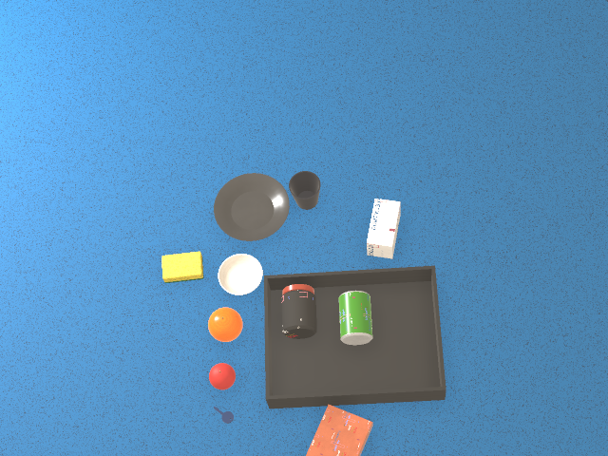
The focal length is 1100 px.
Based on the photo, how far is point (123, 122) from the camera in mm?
2888

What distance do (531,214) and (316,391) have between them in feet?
2.238

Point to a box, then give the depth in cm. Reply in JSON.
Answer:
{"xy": [383, 228], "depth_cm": 261.6}

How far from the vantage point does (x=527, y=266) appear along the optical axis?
8.600ft

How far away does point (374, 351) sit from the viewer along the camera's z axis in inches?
100.67

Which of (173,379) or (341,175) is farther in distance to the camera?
(341,175)

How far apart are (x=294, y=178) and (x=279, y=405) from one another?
559 millimetres

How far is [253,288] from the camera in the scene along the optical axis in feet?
8.642

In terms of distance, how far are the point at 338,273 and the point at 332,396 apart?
11.67 inches

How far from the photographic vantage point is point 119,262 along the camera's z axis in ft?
8.896

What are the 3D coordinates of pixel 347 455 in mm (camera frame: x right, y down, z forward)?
(95, 501, 2426)

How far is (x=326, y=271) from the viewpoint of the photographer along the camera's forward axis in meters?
2.657

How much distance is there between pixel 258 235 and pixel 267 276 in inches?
6.01

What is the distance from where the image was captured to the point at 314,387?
2531 millimetres

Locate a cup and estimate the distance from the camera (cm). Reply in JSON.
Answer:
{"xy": [305, 189], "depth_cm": 274.8}

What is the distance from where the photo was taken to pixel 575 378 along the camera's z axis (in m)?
2.494

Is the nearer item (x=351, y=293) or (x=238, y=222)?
(x=351, y=293)

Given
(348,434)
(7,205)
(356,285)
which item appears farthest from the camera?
(7,205)

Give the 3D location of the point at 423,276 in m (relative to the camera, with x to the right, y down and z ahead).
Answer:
(0.281, 0.115, 2.598)
